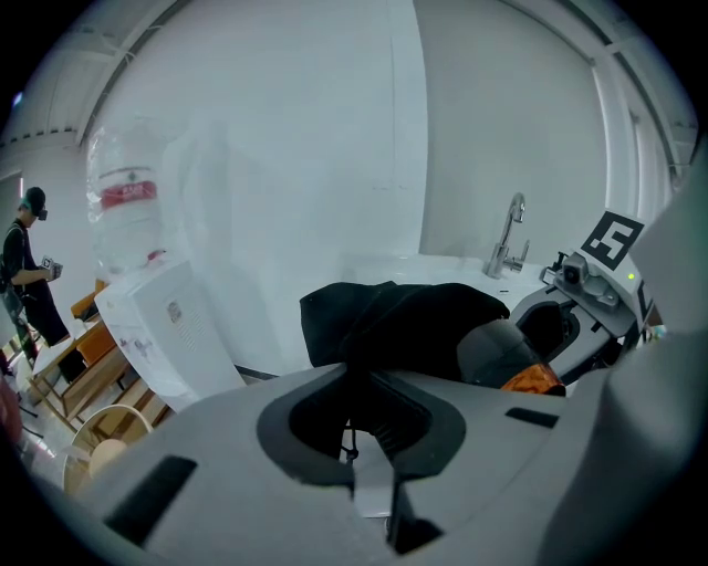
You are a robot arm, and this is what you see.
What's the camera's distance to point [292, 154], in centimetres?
The depth is 40.7 centimetres.

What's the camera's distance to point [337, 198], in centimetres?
The depth is 45.1 centimetres.

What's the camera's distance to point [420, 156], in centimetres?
The depth is 37.8 centimetres.

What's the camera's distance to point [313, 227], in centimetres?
The depth is 49.2 centimetres.

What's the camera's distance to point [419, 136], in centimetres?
The depth is 35.5 centimetres.

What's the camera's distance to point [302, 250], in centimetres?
The depth is 52.6 centimetres.

